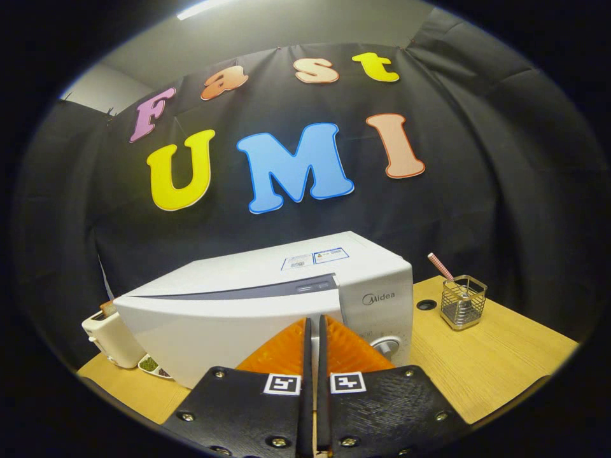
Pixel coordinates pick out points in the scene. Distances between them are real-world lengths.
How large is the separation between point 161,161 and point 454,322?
1.086 meters

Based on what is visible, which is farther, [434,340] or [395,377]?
[434,340]

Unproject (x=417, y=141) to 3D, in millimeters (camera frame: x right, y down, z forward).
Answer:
(383, -357, 592)

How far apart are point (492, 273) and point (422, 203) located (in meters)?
0.421

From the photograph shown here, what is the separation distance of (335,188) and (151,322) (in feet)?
1.951

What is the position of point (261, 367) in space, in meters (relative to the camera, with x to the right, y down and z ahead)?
(-0.023, 0.076, 0.077)

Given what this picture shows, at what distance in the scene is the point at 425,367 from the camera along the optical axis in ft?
0.738

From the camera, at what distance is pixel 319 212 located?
2.080 ft

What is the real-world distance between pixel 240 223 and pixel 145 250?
0.466 meters

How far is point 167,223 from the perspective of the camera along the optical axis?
0.660 m

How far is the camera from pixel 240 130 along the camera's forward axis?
2.093 feet

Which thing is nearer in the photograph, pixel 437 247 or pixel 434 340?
pixel 434 340

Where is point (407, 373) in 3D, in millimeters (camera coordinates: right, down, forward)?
(41, 68, 57)

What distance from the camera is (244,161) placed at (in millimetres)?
641

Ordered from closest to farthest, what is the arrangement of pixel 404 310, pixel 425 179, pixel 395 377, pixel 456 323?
pixel 395 377 → pixel 404 310 → pixel 456 323 → pixel 425 179

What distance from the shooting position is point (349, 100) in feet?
2.007

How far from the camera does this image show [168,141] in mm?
655

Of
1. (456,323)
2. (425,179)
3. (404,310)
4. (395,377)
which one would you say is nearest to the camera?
(395,377)

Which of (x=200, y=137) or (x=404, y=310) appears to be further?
(x=200, y=137)

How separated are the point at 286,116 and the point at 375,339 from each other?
74.8 centimetres

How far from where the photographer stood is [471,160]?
525 mm

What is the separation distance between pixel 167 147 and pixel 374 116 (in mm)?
806

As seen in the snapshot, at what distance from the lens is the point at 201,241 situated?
65.7cm
